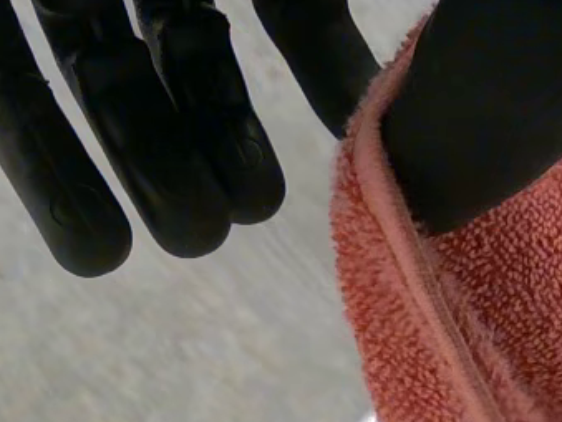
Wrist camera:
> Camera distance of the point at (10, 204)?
Approximately 63.0 cm.
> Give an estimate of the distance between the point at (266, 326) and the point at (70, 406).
Approximately 21.6 cm.
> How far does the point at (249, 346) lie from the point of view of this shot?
Approximately 68.7 cm.
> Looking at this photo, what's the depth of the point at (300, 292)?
Approximately 71.2 cm.
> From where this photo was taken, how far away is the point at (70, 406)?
Approximately 62.5 cm.
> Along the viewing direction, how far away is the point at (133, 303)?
Approximately 65.6 cm.
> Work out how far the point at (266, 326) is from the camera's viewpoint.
Approximately 69.6 cm.
